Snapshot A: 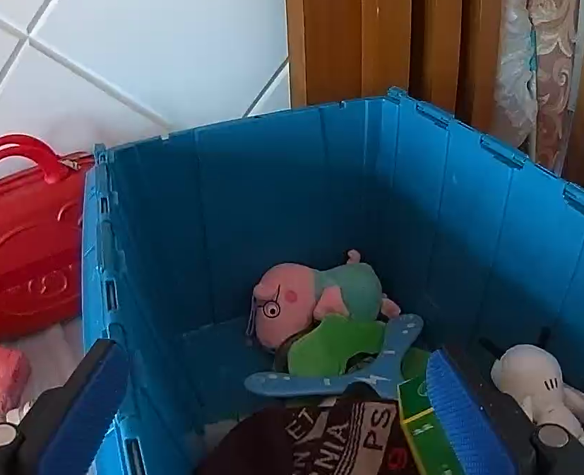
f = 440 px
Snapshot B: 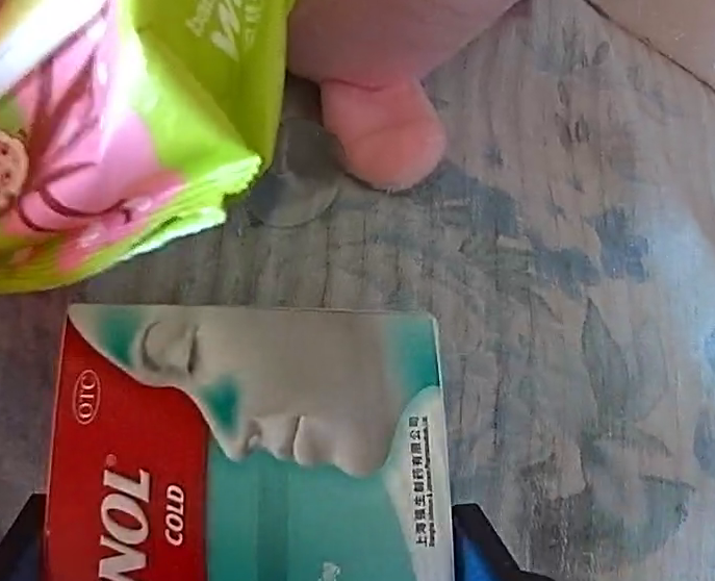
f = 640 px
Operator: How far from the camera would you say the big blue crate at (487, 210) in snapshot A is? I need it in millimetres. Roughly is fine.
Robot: 429mm, roughly.
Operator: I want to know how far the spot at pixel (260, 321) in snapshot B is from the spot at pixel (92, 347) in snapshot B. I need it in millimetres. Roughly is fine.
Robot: That's roughly 31mm.
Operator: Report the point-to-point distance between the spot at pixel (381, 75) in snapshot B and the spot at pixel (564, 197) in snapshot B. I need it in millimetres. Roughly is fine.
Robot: Best guess: 63mm.
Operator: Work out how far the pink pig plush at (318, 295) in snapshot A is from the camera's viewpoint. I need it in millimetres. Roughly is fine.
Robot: About 568mm.
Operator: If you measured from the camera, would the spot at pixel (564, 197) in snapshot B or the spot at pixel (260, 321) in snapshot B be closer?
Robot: Should be the spot at pixel (260, 321) in snapshot B.
